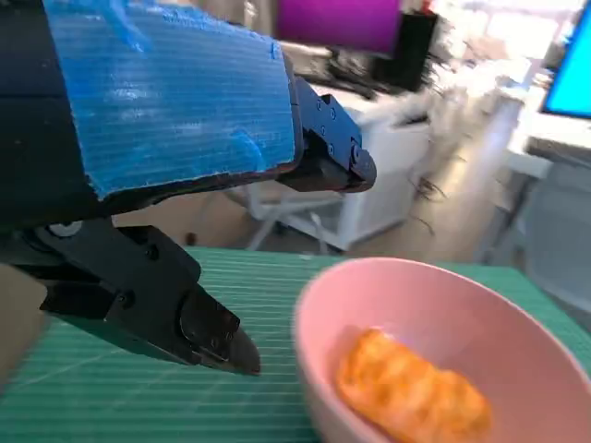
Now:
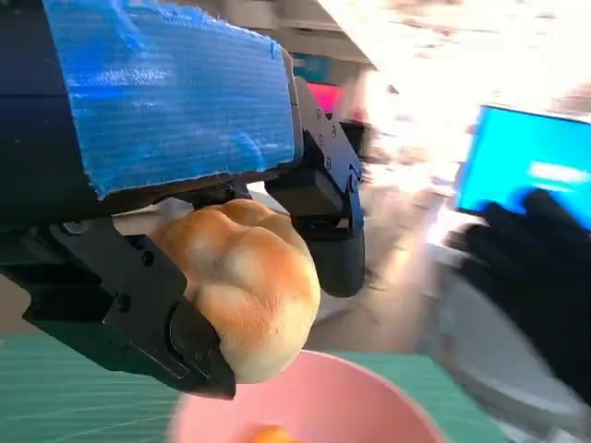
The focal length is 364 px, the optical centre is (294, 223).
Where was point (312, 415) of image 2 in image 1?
[410, 320]
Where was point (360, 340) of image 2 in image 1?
[418, 250]
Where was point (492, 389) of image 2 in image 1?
[562, 300]
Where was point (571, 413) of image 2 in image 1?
out of view
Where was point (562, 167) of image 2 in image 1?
out of view
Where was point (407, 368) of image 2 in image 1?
[492, 278]
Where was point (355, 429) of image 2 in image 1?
[455, 334]
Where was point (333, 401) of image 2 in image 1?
[433, 308]
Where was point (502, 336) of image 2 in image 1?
[583, 249]
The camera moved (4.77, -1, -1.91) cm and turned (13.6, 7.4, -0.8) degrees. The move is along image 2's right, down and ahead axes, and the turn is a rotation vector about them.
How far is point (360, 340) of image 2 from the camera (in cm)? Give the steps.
In image 1: (418, 250)
Lens distortion: small
With the camera's turn undone = (418, 250) rotated by (-13.6, -7.4, 0.8) degrees = (371, 339)
Disparity in x = 371 − 360 = 11 px
Pixels from centre = 371 − 294 = 77 px
Depth = (focal length × move right − pixels from centre × move ahead) ÷ disparity = (364 × 4.77 − 77 × (-1.91)) ÷ 11 = (1736.28 − (-147.07)) ÷ 11 = 1883.35 ÷ 11 = 171.2 cm
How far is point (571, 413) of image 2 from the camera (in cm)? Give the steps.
In image 1: out of view, so can't triangulate
Depth by eye ≈ 98.2 cm
